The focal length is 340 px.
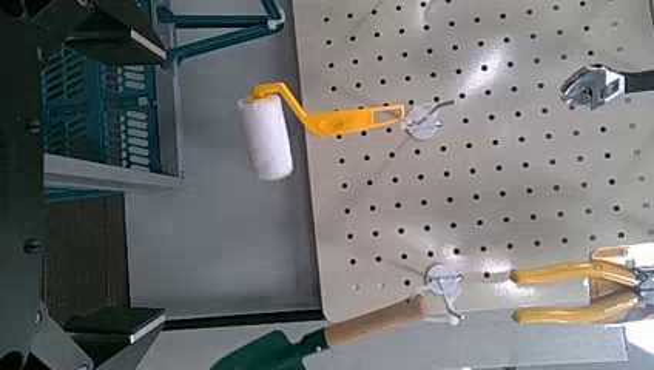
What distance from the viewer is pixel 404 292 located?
1.216ft

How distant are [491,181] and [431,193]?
2.65 inches

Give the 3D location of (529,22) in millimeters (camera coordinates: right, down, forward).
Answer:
(229, -188, 376)

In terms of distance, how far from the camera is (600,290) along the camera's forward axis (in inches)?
11.06

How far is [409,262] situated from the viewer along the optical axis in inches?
14.66

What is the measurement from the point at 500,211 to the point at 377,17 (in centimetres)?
26.6

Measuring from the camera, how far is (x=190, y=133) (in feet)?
1.438

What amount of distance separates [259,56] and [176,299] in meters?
0.334

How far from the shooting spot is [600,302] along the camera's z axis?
0.278 m

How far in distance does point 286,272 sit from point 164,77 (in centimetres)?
25.4

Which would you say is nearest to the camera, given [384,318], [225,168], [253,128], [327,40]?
[384,318]

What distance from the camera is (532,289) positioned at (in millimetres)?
359

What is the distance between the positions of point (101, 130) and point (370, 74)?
0.945 feet

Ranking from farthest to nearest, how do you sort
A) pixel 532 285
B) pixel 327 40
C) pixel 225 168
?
pixel 225 168 → pixel 327 40 → pixel 532 285

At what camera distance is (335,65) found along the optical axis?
0.395m

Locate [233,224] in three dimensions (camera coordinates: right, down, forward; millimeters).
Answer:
(-120, 47, 424)

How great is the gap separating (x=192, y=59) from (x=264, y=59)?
3.94 inches

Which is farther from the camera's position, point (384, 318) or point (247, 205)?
point (247, 205)

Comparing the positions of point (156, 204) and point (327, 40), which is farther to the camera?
point (156, 204)

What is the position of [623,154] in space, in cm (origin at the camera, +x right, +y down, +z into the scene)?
(32.0, -3.5, 35.8)

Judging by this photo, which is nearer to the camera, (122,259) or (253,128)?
(253,128)

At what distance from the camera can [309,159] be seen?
1.282 feet

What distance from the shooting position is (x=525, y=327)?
385mm
